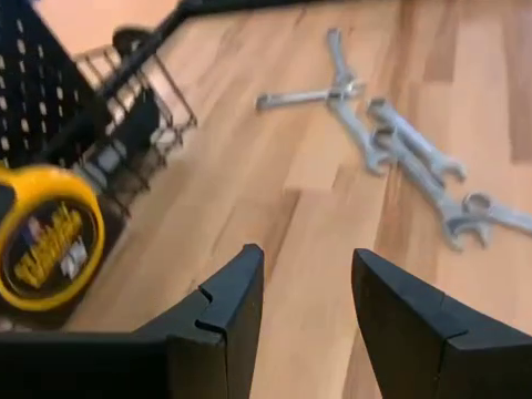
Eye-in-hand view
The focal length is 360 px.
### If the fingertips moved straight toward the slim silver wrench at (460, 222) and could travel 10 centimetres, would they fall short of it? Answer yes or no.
yes

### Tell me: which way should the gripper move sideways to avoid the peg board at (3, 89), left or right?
right

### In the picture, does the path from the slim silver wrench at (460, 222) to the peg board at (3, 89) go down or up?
up

